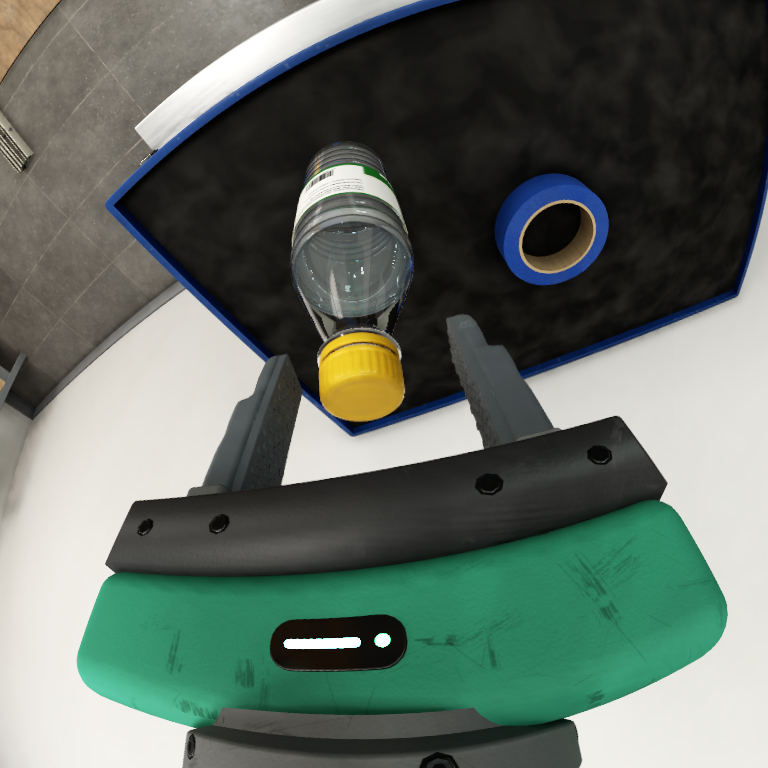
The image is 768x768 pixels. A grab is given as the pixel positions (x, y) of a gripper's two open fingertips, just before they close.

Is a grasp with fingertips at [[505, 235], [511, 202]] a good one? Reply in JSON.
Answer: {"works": false, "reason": "too_narrow"}

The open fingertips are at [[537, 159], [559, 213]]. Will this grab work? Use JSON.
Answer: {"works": true}

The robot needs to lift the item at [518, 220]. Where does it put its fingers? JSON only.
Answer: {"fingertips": [[499, 269], [531, 243]]}

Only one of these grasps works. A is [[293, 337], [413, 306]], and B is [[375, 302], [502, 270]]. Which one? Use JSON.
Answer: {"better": "A", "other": "finger_hits_object"}

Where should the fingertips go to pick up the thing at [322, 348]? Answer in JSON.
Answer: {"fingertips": [[290, 344], [423, 332]]}

